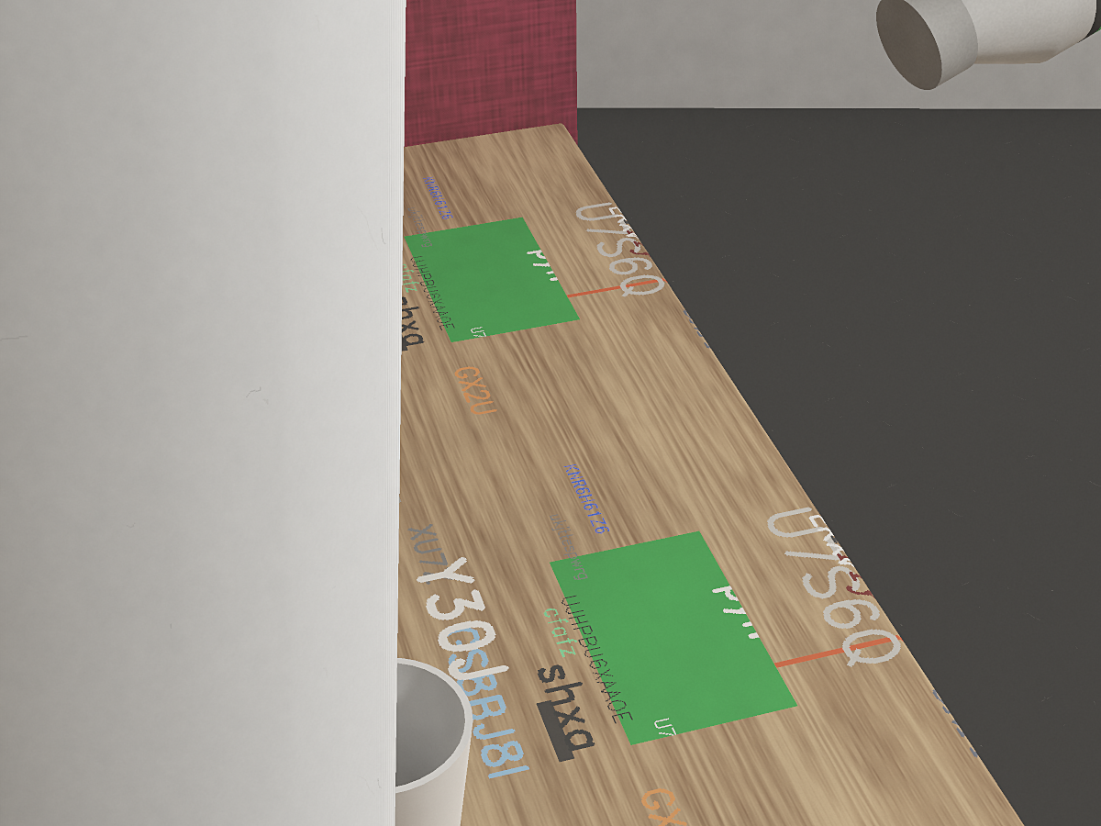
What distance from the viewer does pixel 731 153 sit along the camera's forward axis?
3175mm

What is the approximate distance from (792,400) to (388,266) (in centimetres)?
240.9

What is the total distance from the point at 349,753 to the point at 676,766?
577mm

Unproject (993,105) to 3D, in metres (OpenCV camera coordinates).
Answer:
(0.839, -0.583, 3.297)

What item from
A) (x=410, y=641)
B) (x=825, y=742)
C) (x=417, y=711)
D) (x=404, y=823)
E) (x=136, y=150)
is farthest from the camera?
(x=410, y=641)

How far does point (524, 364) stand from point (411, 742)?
13.39 inches

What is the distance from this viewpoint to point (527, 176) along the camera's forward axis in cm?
119.4

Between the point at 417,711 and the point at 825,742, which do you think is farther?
the point at 825,742

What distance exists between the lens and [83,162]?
0.477ft

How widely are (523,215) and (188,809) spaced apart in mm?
982

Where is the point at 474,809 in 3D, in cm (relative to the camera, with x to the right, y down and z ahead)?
(-3.3, 17.0, 74.8)

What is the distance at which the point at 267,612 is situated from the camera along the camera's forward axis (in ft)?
0.592

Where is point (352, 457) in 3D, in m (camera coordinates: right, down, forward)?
(-0.021, 0.005, 0.185)

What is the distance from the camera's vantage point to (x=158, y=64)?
146 millimetres

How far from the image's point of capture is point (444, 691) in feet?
2.279

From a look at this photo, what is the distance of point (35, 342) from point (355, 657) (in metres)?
0.062

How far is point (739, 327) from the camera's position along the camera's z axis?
2.720 m

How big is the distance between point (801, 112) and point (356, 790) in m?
3.192

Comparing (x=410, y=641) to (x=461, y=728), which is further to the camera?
(x=410, y=641)

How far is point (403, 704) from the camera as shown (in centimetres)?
71.0

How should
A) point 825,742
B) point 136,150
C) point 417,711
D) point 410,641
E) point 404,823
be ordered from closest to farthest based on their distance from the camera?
point 136,150 → point 404,823 → point 417,711 → point 825,742 → point 410,641

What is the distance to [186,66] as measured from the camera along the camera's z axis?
0.147m
